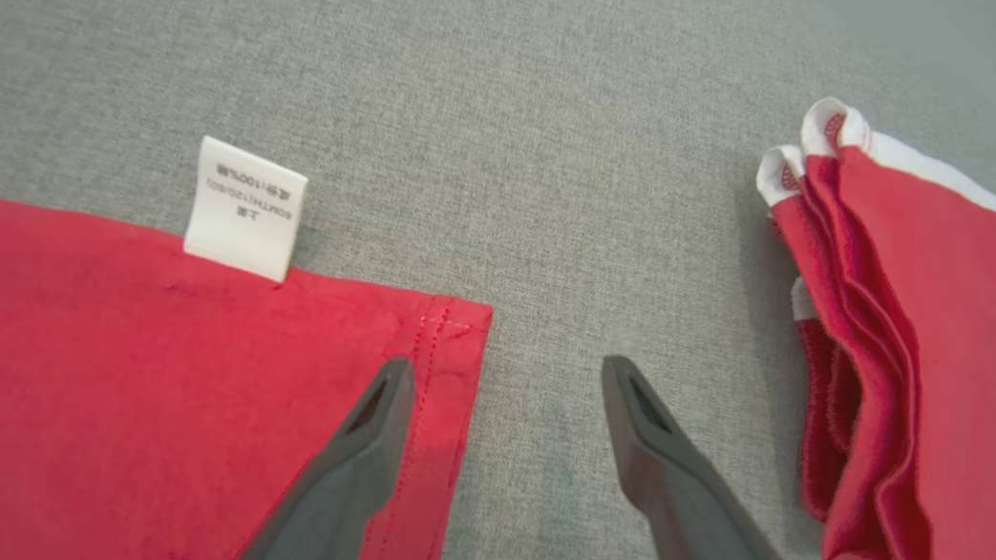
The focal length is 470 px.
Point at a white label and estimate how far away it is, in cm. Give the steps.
Position in the image: (245, 209)
Edges: (195, 193), (298, 227)
Span in pixels = sqrt((298 - 195)^2 + (227 - 193)^2) = 108 px
Actual span ≈ 2.7 cm
Depth = focal length * actual span / span in pixels = 470 * 2.7 / 108 = 11.8 cm
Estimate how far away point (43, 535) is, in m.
0.108
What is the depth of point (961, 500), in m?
0.125
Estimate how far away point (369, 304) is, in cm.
13.8
